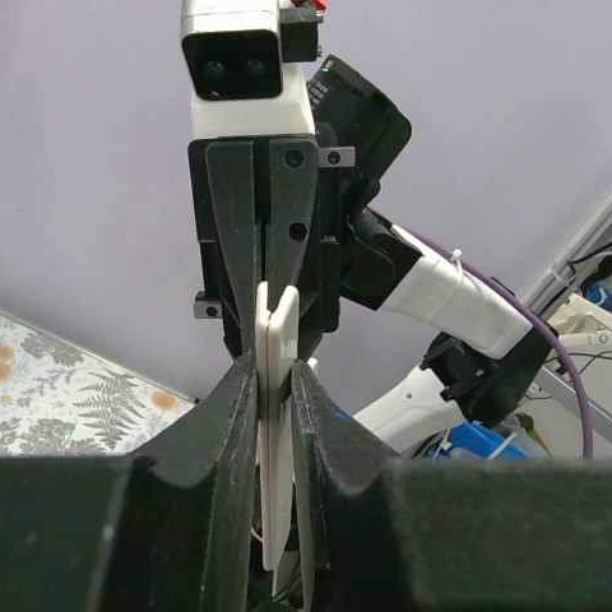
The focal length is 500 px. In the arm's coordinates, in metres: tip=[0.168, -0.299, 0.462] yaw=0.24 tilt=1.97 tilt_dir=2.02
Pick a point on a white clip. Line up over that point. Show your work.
White clip: at (276, 446)
Spot straight below the gripper: below the picture
Gap right in the picture ≈ 0.007 m
Gap up in the picture ≈ -0.016 m (measured parallel to the ground, though from here the point appears above the landing spot)
Picture right, in the arm's axes = (cos(yaw), sin(yaw)) = (cos(0.24), sin(0.24)) = (0.971, 0.238)
Picture up, in the arm's axes = (-sin(yaw), cos(yaw)) = (-0.238, 0.971)
Move = gap right · picture right + gap up · picture up = 0.007 · (0.971, 0.238) + (-0.016) · (-0.238, 0.971) = (0.011, -0.014) m
Goal = tip + move = (0.168, -0.299) + (0.011, -0.014) = (0.179, -0.313) m
Length of the move = √(0.011² + (-0.014)²) = 0.018 m
Lined up already (within 0.02 m)? 0.018 < 0.02, so yes
